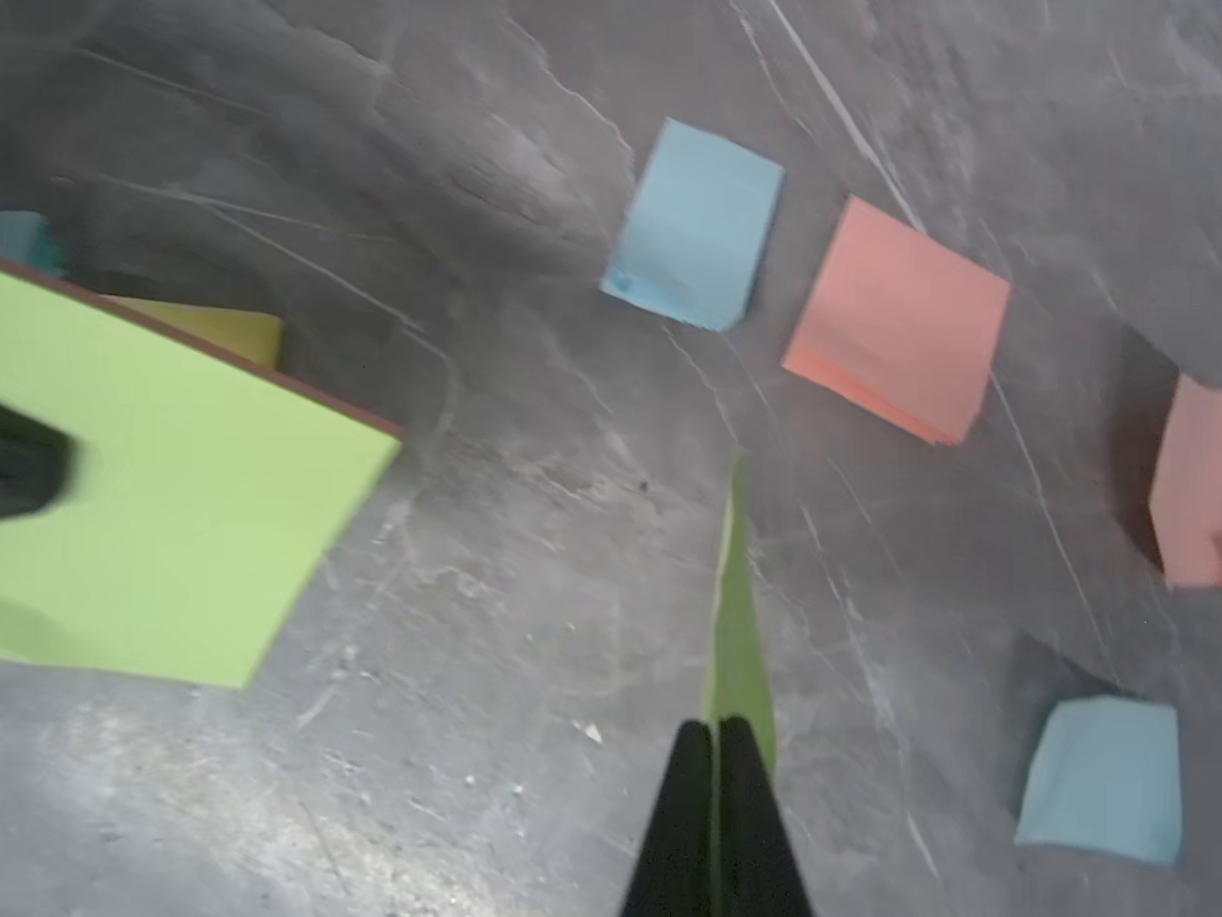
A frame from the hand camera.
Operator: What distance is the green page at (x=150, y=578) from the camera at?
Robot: 4.7 in.
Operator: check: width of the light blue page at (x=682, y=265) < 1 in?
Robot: No.
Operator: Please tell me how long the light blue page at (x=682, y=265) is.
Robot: 3.0 in.
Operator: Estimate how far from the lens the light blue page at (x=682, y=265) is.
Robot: 9.9 in.
